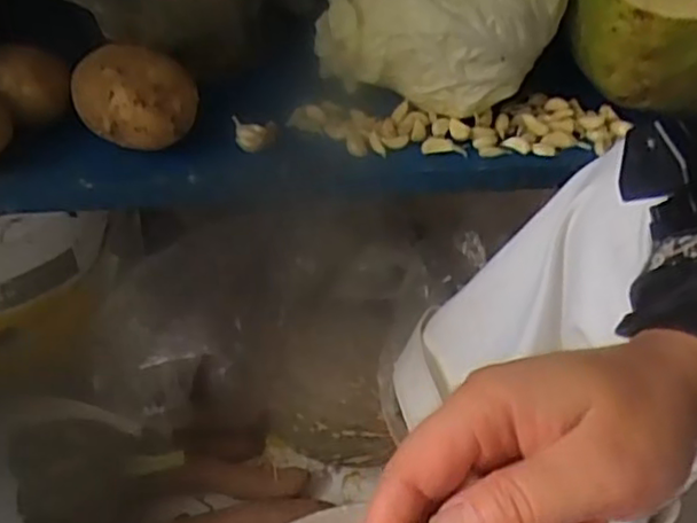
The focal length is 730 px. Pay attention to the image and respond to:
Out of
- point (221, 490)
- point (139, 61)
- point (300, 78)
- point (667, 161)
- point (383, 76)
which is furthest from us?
point (221, 490)

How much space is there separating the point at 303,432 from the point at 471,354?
8.36 inches

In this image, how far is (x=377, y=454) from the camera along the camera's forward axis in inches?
25.85

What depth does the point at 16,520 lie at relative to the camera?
580mm

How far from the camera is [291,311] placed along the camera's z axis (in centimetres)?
68.9

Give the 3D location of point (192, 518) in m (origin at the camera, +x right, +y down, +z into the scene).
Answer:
(-0.146, 0.240, 0.678)

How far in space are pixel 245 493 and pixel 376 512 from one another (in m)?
0.509

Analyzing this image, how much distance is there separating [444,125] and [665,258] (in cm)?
28.8

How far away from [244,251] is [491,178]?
25.6 cm

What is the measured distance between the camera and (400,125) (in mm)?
552

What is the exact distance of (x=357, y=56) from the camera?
52.6 cm

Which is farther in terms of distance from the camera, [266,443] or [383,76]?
[266,443]

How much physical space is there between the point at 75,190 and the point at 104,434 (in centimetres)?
23.4

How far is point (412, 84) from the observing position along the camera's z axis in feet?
1.769

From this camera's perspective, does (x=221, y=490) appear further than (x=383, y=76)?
Yes

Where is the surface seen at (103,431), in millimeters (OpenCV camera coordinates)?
(-209, 146, 624)

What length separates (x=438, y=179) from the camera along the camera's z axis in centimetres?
52.4

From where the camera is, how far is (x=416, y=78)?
1.741 feet

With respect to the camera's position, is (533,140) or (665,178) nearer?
(665,178)

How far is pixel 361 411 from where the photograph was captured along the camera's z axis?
0.642 metres

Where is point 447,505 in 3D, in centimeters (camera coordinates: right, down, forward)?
(3.0, 7.3, 21.8)

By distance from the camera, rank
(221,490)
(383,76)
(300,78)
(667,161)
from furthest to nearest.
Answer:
1. (221,490)
2. (300,78)
3. (383,76)
4. (667,161)
